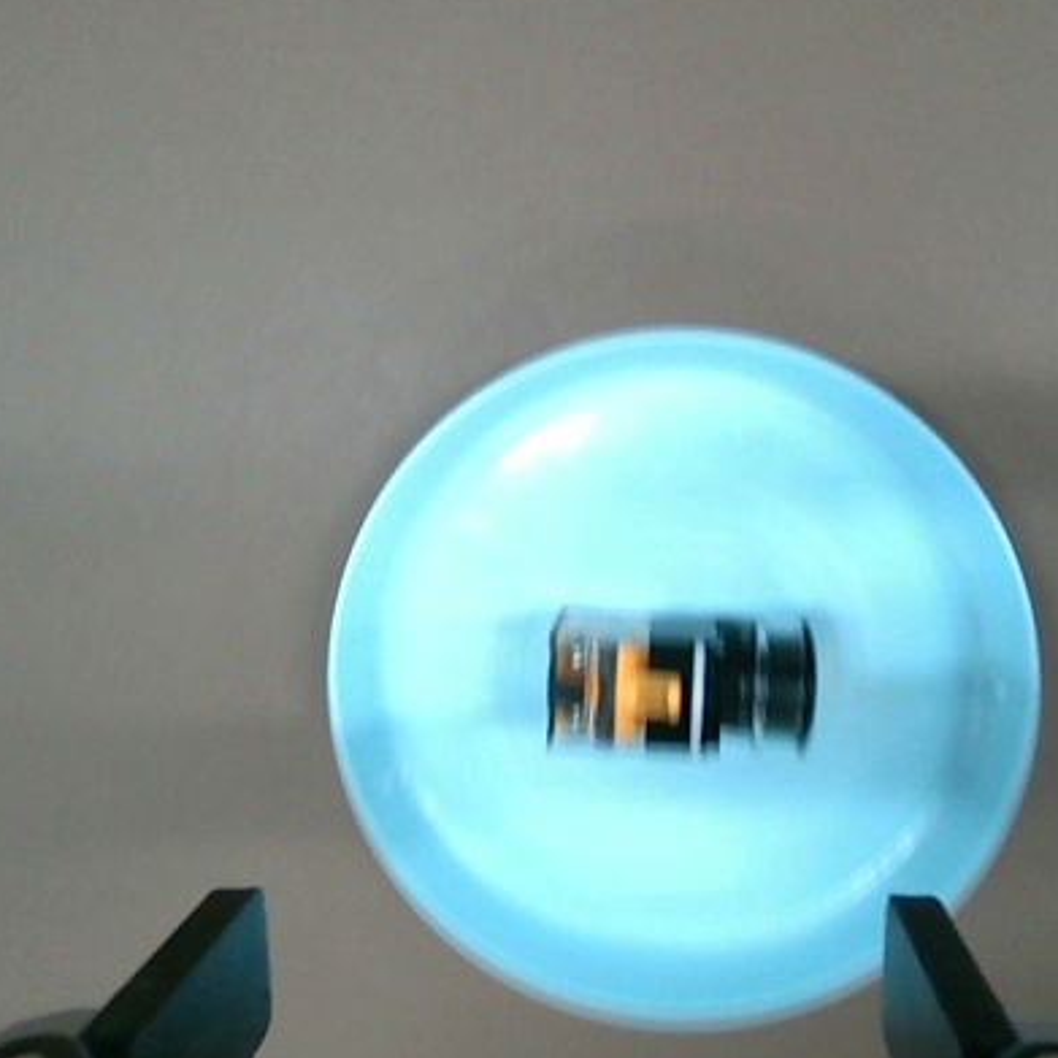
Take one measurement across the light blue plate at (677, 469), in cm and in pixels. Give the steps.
True span ≈ 18.7 cm
Opposite edges: (411, 902), (949, 453)
Span in the image = √((949 - 411)² + (902 - 453)²) = 701 px
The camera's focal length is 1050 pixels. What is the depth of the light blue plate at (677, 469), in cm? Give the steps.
Distance = focal length × true span / span in the image = 1050 × 18.7 / 701 = 28.0 cm
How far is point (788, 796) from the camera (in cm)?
29.0
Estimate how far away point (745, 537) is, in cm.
27.9
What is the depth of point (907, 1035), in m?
0.14
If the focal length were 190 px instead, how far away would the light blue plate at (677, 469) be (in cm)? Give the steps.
Distance = focal length × true span / span in the image = 190 × 18.7 / 701 = 5.1 cm
